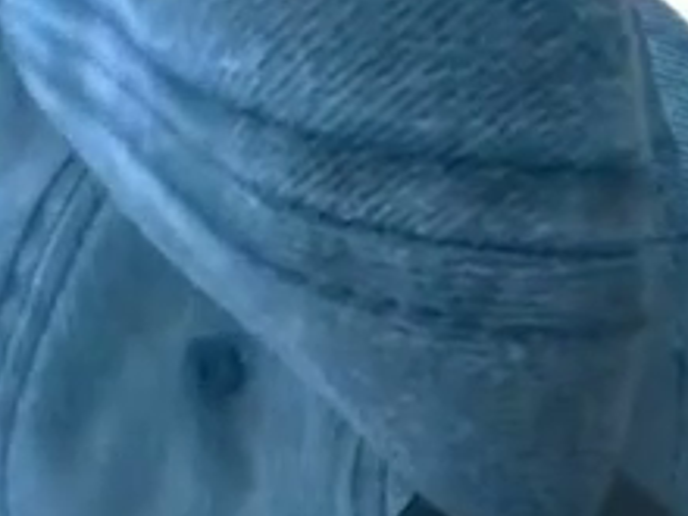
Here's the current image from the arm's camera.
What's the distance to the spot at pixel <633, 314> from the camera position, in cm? 8.6
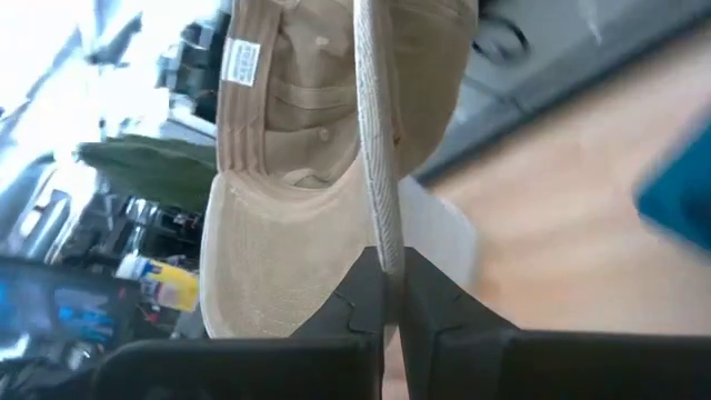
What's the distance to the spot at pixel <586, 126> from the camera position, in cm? 32.4
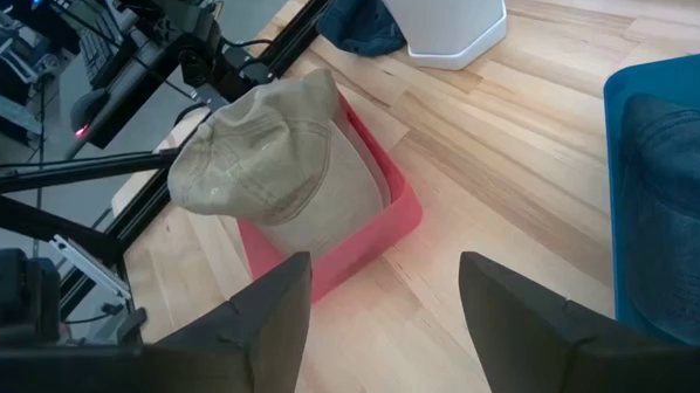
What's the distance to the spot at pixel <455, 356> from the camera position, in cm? 32.2
